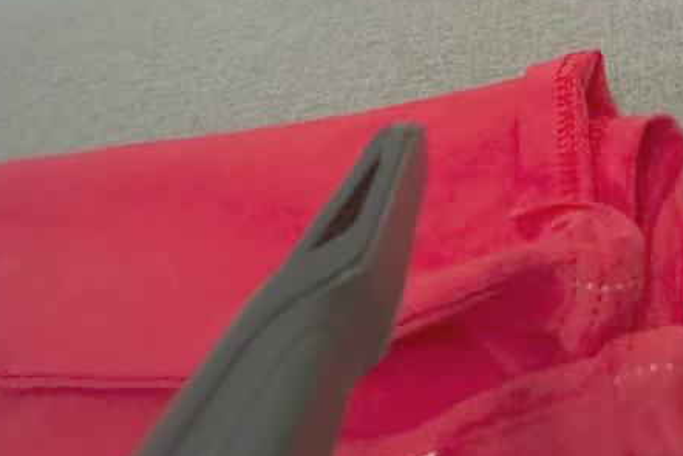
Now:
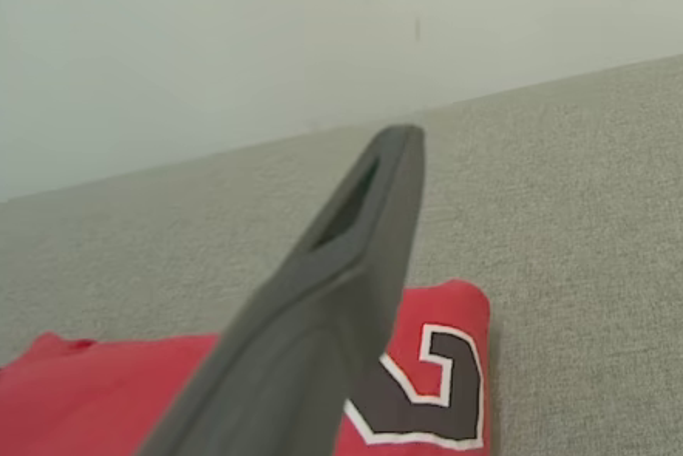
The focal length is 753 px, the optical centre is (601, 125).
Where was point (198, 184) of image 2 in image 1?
out of view
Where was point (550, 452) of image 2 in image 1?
hidden
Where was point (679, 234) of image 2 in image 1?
[575, 3]
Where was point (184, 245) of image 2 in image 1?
[61, 44]
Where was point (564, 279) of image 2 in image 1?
[442, 56]
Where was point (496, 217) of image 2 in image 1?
out of view
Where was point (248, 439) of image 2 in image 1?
on the gripper
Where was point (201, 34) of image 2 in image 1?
out of view
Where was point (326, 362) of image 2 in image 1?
on the gripper
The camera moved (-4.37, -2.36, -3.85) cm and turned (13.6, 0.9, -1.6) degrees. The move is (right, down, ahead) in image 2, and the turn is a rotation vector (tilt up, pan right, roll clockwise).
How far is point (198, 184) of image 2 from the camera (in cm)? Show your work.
Same point in image 1: out of view, so can't triangulate
Depth ≈ 44.4 cm
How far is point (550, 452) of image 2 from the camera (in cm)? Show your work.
Same point in image 1: hidden, so can't triangulate
Depth ≈ 22.6 cm
